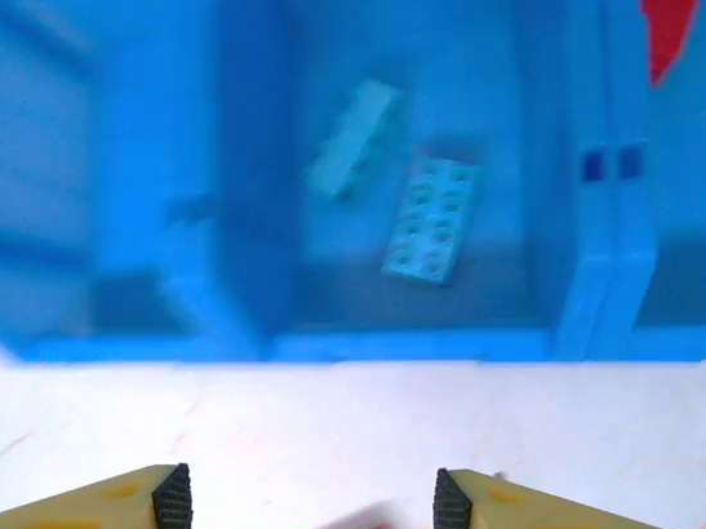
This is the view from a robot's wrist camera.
Question: Pulling the bright blue rectangular plastic tray @ x=125, y=216 toward the side edge of the photo it's closest to: left or right?
a) right
b) left
Answer: b)

Question: Should a person facing the camera turn right to look at the bright blue rectangular plastic tray @ x=125, y=216?
a) yes
b) no
Answer: a)

